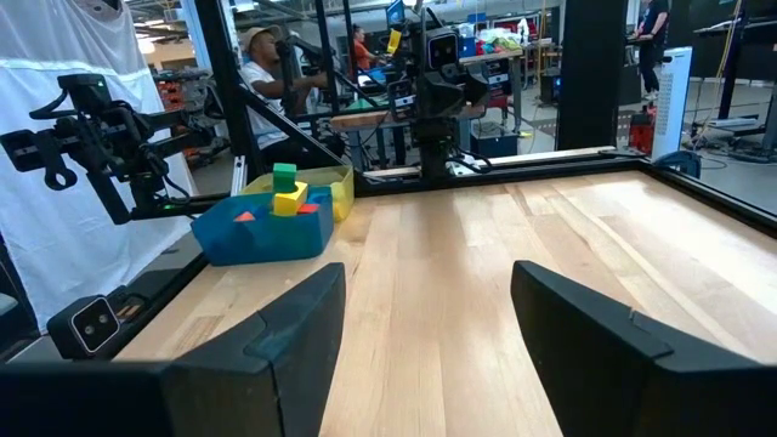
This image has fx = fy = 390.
What distance along the pointing axis separates the jaws from the yellow block located at (287, 200)? No need to be exact. 384mm
How far to the left or right of where the gripper is pointing is the green block located at (284, 170)? No need to be exact. left: 143mm
Suppose you drive the end effector forward by 700mm. Would you still come up short of the green block located at (284, 170)? no
Which direction, left or right, aligns the end effector with the yellow block located at (287, 200)? left
